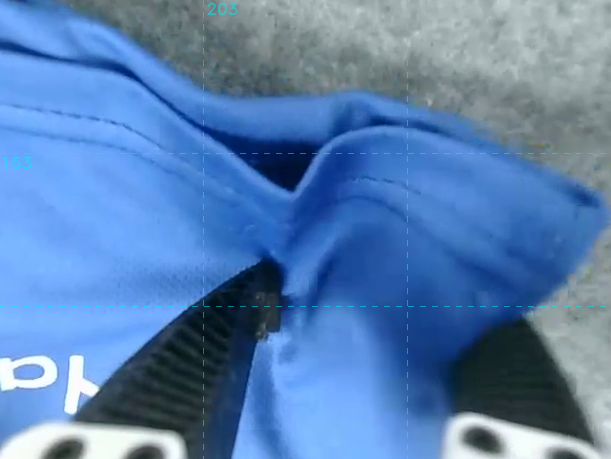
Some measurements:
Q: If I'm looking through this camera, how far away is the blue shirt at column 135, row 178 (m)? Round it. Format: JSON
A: {"estimate_m": 0.12}
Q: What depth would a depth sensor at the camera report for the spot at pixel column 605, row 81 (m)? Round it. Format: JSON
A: {"estimate_m": 0.09}
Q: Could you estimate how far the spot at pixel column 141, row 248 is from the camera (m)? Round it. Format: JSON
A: {"estimate_m": 0.12}
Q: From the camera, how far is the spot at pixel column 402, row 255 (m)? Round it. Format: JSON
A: {"estimate_m": 0.11}
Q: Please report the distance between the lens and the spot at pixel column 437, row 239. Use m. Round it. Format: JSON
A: {"estimate_m": 0.11}
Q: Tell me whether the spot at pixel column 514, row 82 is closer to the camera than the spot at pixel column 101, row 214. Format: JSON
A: {"estimate": true}
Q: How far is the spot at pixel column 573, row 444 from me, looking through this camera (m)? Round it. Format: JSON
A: {"estimate_m": 0.08}
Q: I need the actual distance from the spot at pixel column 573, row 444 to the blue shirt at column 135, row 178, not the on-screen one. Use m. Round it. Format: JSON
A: {"estimate_m": 0.10}
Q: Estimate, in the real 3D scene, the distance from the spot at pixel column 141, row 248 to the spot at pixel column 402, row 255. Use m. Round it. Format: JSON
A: {"estimate_m": 0.06}
